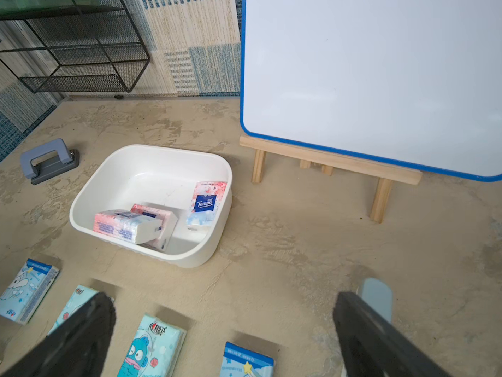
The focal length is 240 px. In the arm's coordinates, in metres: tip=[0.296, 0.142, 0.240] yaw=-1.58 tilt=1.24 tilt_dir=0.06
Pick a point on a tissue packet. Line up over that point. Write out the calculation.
Tissue packet: pixel (16, 305)
Spot straight below the gripper: (264, 374)
Error right in the image ≈ -0.340 m
Error up in the image ≈ 0.076 m
Image right, in the arm's axes = (cos(yaw), sin(yaw)) = (cos(-1.58), sin(-1.58)) = (-0.009, -1.000)
Image up, in the arm's axes = (-sin(yaw), cos(yaw)) = (1.000, -0.009)
Move = error right × image right + error up × image up = -0.340 × (-0.009, -1.000) + 0.076 × (1.000, -0.009) = (0.079, 0.339) m
Target = tip + move = (0.296, 0.142) + (0.079, 0.339) = (0.375, 0.481) m
Length of the move = √(0.079² + 0.339²) = 0.348 m
Lined up before the move (within 0.02 m)? 0.348 ≥ 0.02, so no
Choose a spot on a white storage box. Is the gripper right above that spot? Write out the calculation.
White storage box: pixel (148, 175)
Spot straight below the gripper: (264, 374)
Error right in the image ≈ -0.195 m
Error up in the image ≈ 0.291 m
Image right, in the arm's axes = (cos(yaw), sin(yaw)) = (cos(-1.58), sin(-1.58)) = (-0.009, -1.000)
Image up, in the arm's axes = (-sin(yaw), cos(yaw)) = (1.000, -0.009)
Move = error right × image right + error up × image up = -0.195 × (-0.009, -1.000) + 0.291 × (1.000, -0.009) = (0.293, 0.192) m
Target = tip + move = (0.296, 0.142) + (0.293, 0.192) = (0.589, 0.334) m
Length of the move = √(0.293² + 0.192²) = 0.350 m
Lined up (within 0.02 m)? 0.350 ≥ 0.02, so no
